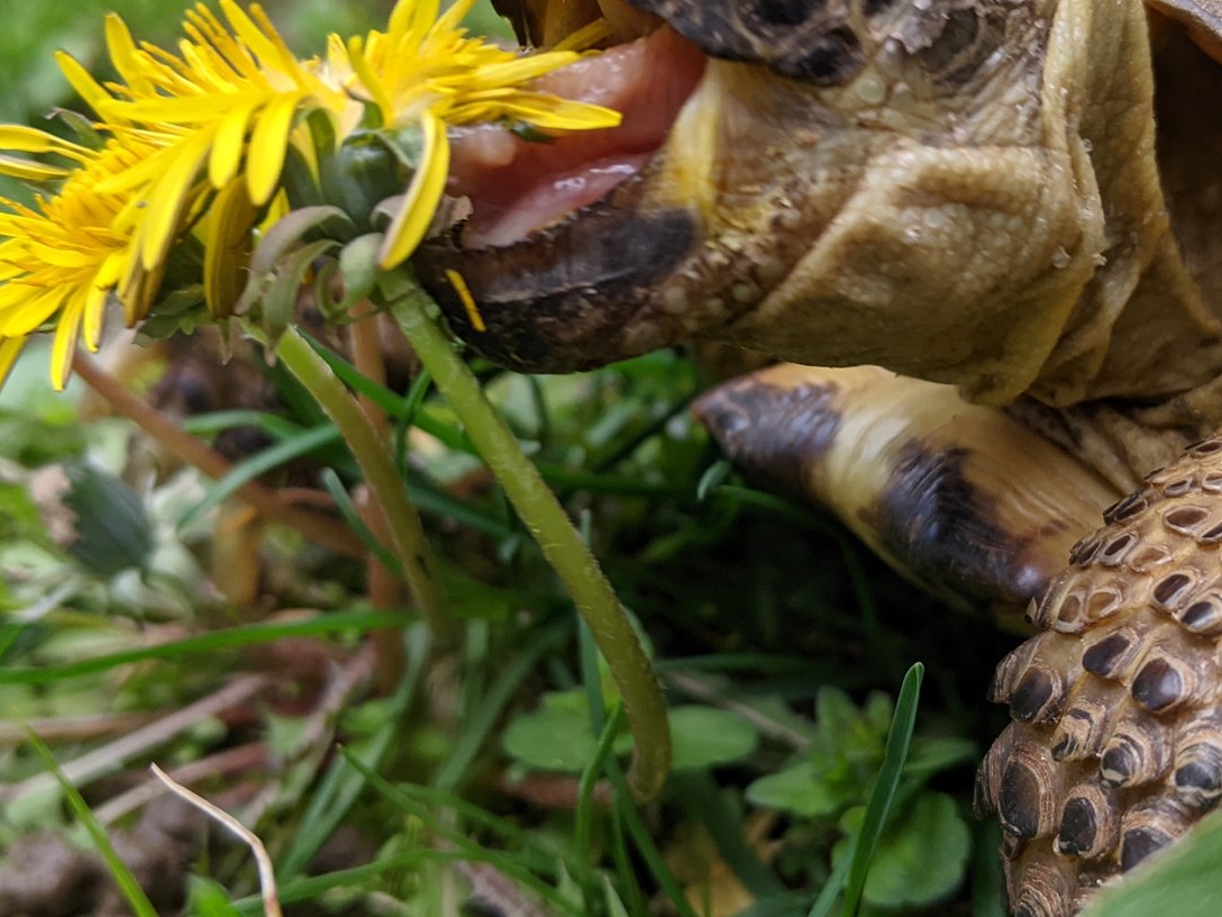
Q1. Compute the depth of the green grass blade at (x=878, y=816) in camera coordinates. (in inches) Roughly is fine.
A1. Close to 4 in.

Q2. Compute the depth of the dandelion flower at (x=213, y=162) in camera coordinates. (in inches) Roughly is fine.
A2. Close to 4 in.

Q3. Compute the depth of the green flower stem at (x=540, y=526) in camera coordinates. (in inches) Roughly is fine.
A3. Close to 4 in.

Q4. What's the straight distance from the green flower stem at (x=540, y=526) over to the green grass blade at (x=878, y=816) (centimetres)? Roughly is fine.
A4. That's roughly 2 cm.

